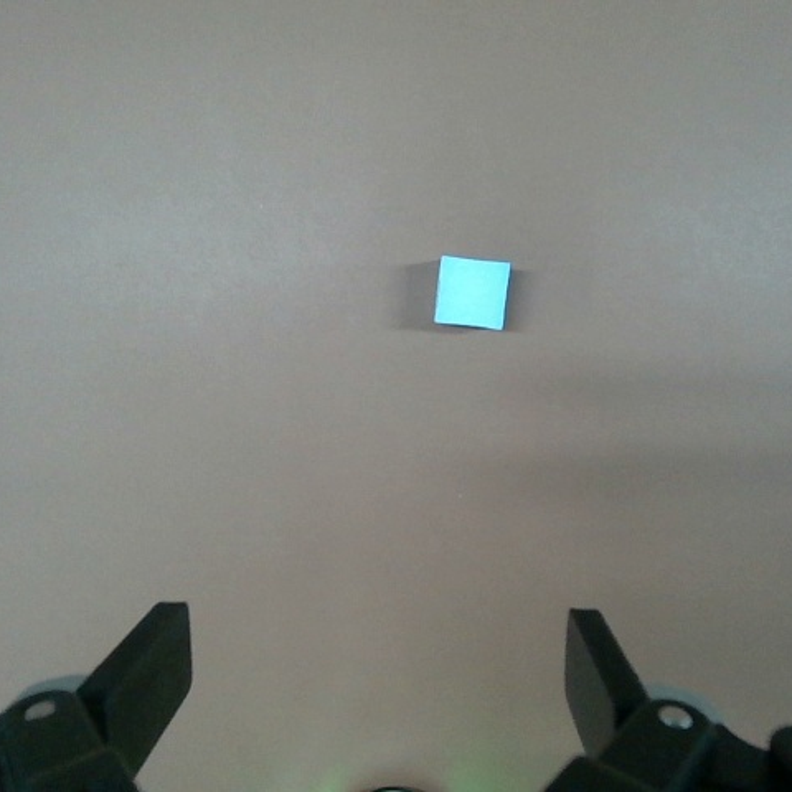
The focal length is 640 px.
The gripper's vertical error to the blue block, expressed in its own frame, is 5.0 inches up.
Centering the tool tip on the blue block calls for a sideways translation of 2.2 inches right.
